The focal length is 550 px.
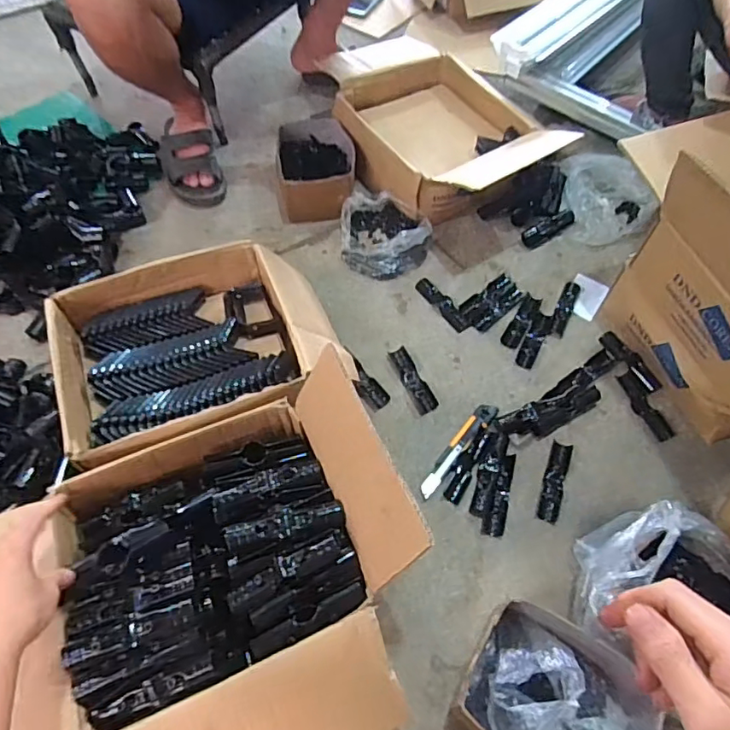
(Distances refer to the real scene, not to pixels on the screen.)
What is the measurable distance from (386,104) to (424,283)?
0.442 metres

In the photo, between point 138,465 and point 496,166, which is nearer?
point 138,465

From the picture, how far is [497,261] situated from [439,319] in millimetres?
187

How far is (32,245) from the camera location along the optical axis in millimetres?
1004

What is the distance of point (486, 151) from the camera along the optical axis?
3.543 feet

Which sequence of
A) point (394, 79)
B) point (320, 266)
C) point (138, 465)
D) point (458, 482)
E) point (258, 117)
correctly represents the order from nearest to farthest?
point (138, 465) → point (458, 482) → point (320, 266) → point (394, 79) → point (258, 117)

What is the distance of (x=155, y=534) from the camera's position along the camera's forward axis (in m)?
0.677

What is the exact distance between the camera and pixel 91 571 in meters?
0.638

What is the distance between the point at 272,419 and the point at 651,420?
0.602 m

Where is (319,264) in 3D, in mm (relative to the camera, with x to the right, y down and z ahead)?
(-84, -194, 1070)

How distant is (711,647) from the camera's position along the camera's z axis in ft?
0.935

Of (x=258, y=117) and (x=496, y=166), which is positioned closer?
(x=496, y=166)

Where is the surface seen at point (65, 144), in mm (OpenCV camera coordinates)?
(-606, -450, 1170)

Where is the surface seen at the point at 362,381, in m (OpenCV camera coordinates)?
(-0.002, 0.026, 0.923)

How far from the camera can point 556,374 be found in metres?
0.921

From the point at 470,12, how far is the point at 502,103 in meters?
0.532

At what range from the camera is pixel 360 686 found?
0.612m

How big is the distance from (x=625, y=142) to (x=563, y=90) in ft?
1.257

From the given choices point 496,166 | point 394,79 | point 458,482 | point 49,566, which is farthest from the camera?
point 394,79

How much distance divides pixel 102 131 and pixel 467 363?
96.7 centimetres

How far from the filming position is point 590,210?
1.069m

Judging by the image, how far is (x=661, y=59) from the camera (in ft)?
3.643

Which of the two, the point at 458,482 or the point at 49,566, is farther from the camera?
the point at 458,482
